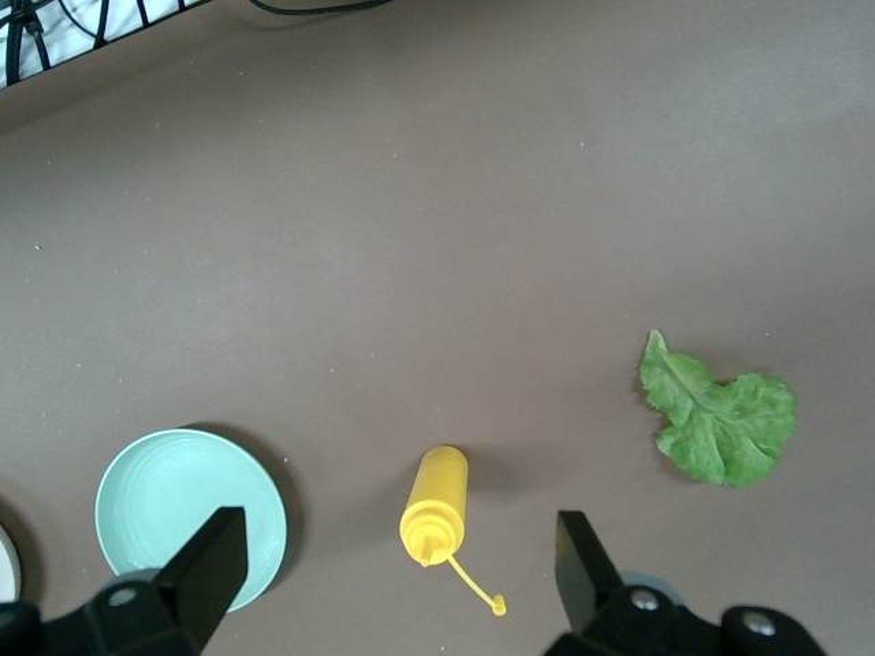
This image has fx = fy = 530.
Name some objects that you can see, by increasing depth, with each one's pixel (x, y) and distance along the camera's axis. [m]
1. yellow squeeze bottle: [432, 522], 0.376 m
2. green lettuce leaf: [734, 433], 0.489 m
3. light green plate: [163, 485], 0.542 m

